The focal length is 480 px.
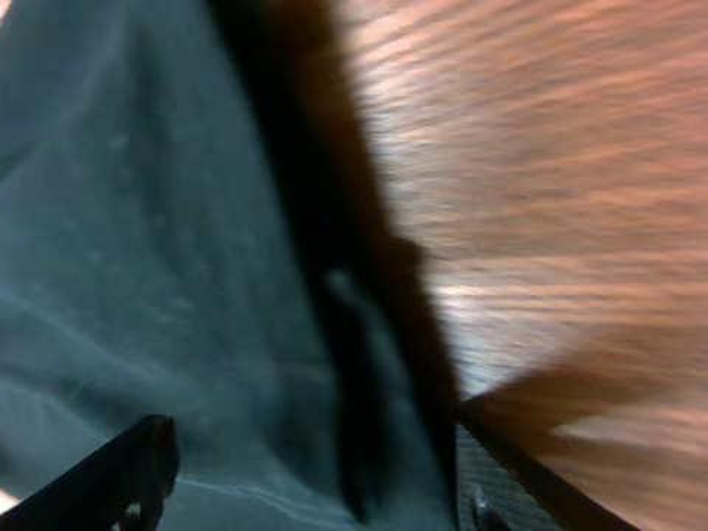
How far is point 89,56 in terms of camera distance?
10.8cm

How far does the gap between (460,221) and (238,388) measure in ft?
0.241

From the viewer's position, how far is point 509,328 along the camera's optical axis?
0.085 meters

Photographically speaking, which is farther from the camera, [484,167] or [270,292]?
[270,292]

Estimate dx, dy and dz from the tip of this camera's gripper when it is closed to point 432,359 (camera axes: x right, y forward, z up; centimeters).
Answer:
(2.3, 0.1, 1.6)

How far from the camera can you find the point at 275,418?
118 mm

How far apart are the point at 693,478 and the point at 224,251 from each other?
0.307ft

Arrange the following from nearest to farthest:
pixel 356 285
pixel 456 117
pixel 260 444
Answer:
pixel 456 117 < pixel 356 285 < pixel 260 444

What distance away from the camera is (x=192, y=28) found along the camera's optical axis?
3.45 inches

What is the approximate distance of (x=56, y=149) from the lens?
0.124 metres

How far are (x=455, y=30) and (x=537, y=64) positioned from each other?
0.013 m

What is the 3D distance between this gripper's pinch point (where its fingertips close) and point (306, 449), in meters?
0.023

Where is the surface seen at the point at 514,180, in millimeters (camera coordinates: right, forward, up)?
(24, 75, 13)

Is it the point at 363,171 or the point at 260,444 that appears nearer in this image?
the point at 363,171

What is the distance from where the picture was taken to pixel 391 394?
0.101 meters

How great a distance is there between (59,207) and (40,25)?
4.9 cm

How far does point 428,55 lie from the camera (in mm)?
75

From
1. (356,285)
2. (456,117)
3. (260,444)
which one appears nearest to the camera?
(456,117)

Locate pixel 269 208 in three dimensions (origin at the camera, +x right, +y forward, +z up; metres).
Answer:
(-0.017, 0.096, 0.011)

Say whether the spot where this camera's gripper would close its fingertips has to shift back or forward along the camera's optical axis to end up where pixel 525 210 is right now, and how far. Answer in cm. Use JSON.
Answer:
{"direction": "back", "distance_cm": 1.8}

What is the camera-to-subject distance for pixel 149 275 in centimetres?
12.3

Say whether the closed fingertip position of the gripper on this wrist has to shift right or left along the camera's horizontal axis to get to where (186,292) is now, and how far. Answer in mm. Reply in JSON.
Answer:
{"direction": "left", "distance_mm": 34}

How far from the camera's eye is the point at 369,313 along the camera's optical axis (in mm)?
97

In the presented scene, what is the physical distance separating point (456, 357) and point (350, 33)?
0.061 metres

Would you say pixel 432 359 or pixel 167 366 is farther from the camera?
pixel 167 366

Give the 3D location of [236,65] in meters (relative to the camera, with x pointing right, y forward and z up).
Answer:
(-0.022, 0.088, 0.037)
